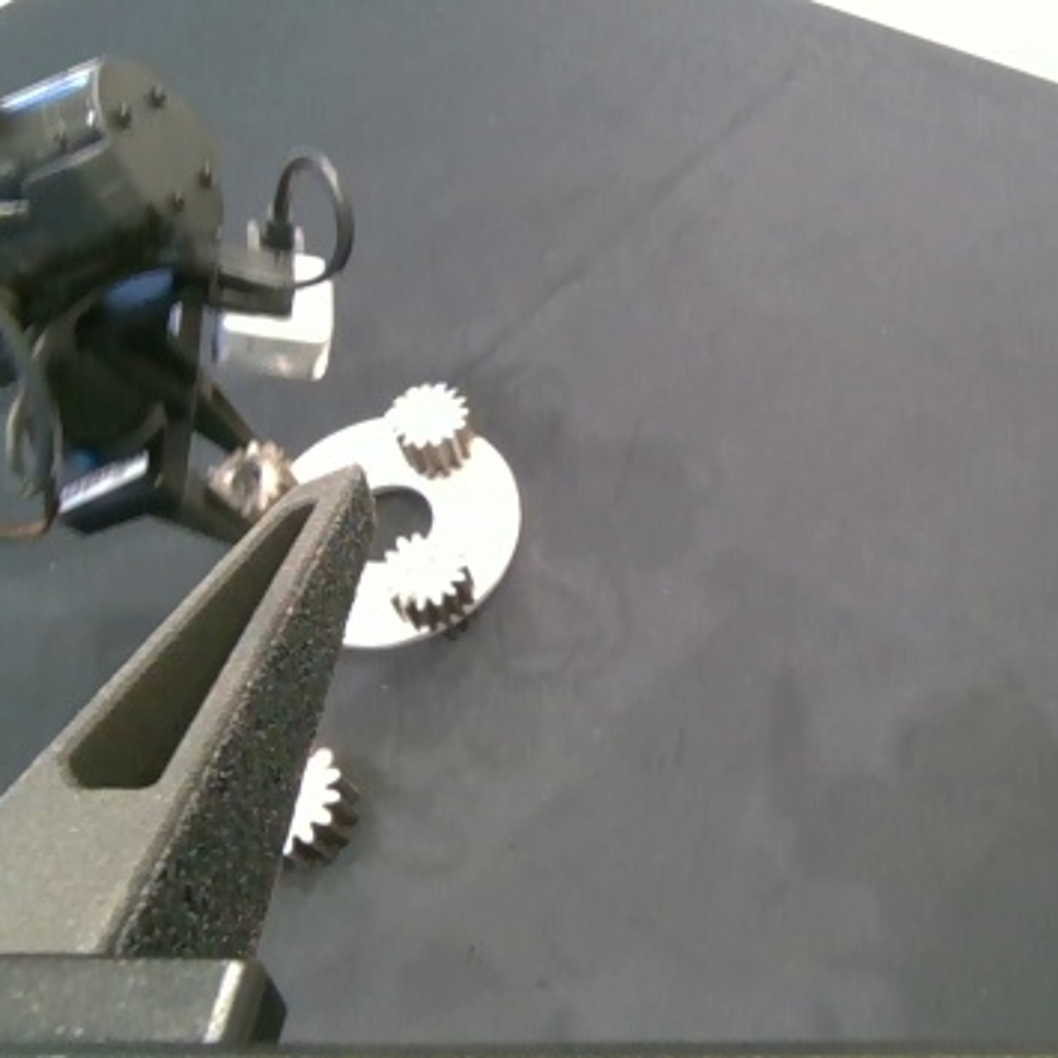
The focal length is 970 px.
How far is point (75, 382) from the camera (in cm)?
33.8
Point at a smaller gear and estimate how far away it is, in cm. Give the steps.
Location: (323, 824)
Endpoints: (312, 863), (338, 768)
Apparent size = √((338 − 312)² + (863 − 768)²) = 98 px
True size ≈ 4.2 cm
Depth = focal length × true size ÷ apparent size = 970 × 4.2 ÷ 98 = 41.6 cm
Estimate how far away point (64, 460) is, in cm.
36.5
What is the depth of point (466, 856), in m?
0.43
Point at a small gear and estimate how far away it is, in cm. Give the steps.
Location: (430, 415)
Endpoints: (417, 390), (452, 469)
Apparent size = √((452 − 417)² + (469 − 390)²) = 86 px
True size ≈ 4.6 cm
Depth = focal length × true size ÷ apparent size = 970 × 4.6 ÷ 86 = 51.9 cm
